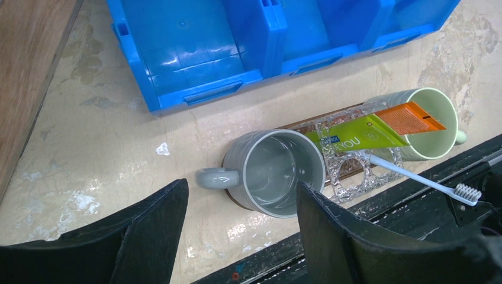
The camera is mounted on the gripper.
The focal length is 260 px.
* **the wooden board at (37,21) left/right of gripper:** left
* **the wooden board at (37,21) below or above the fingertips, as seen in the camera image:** above
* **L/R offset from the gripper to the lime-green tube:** 0.110 meters to the right
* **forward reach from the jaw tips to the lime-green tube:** 0.087 meters
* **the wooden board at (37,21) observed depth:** 0.291 meters
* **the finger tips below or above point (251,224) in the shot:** above
